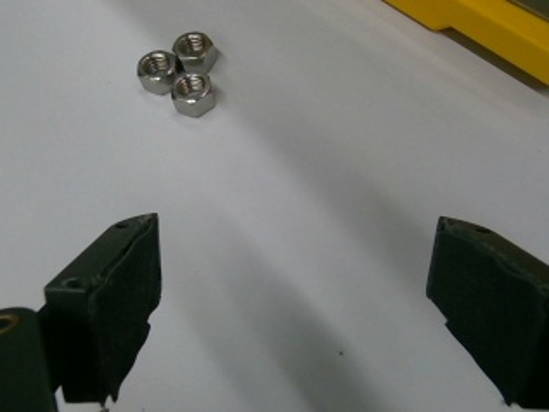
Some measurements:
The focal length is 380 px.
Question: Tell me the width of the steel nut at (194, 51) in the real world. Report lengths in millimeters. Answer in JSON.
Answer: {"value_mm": 20}

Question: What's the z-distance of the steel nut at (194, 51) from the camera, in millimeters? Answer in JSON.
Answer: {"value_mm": 212}

